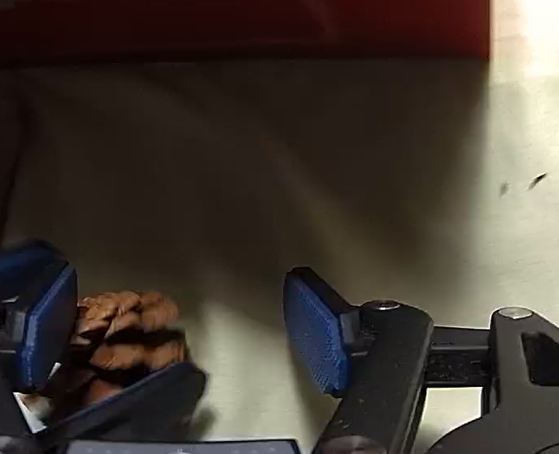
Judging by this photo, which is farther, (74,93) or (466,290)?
(74,93)

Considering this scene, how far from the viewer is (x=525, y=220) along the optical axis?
166mm

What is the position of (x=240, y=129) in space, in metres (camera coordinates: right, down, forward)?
(-0.013, -0.032, 0.197)

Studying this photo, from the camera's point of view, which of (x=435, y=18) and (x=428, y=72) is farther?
(x=428, y=72)

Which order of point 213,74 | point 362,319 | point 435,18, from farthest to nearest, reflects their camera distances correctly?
point 213,74
point 435,18
point 362,319

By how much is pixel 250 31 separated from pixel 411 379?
131 mm

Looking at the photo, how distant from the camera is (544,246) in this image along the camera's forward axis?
6.43 inches

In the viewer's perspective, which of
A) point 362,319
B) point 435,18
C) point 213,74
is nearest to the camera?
point 362,319

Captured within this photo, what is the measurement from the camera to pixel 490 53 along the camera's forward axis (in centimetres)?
17.4

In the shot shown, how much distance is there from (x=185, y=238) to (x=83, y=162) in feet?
0.173

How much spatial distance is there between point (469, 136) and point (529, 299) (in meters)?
0.052

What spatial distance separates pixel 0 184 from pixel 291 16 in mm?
131

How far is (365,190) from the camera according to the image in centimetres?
18.3

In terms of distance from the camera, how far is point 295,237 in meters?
0.185

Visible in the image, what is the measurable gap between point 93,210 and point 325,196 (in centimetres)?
8.4

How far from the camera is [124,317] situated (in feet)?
0.509

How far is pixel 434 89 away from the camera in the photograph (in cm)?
18.1

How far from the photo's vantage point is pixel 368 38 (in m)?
0.175

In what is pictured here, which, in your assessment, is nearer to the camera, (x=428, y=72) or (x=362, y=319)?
(x=362, y=319)

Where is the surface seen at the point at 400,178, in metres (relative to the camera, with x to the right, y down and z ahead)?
(0.037, -0.014, 0.180)

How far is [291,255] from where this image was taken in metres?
0.185

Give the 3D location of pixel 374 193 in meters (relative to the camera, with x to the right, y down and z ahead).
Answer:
(0.029, -0.010, 0.182)

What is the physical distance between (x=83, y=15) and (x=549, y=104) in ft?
0.488
